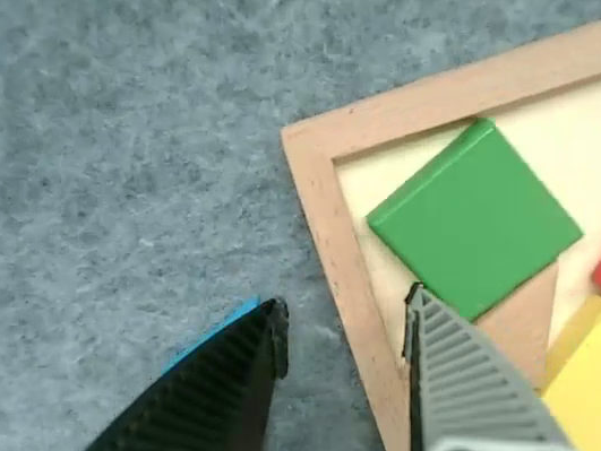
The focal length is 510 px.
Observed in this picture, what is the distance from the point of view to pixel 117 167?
0.125 meters

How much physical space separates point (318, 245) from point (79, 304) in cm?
6.7

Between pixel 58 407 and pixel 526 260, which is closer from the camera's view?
pixel 526 260

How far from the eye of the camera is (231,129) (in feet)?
0.400

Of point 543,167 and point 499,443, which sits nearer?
point 499,443

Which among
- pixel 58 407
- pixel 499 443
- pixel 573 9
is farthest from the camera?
pixel 58 407

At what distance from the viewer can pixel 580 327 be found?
124 mm

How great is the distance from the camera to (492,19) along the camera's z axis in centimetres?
11.2

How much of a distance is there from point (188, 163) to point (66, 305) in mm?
52

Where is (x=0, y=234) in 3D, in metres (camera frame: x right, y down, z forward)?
(-0.076, 0.002, 0.132)

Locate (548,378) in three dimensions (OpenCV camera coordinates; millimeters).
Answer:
(62, 38, 126)

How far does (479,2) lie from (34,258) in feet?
0.404

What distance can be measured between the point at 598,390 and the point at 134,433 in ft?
0.356

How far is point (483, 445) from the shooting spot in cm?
7.1

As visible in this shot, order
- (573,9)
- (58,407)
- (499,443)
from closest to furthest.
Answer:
(499,443)
(573,9)
(58,407)

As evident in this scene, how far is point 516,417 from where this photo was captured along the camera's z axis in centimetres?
7.6

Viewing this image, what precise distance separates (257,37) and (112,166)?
0.046 m

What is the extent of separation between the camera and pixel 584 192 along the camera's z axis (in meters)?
0.118

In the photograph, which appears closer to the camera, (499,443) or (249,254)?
(499,443)

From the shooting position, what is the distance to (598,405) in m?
0.125

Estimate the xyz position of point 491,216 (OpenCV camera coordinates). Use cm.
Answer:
(4.3, -0.2, 11.3)

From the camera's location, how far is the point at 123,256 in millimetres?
132
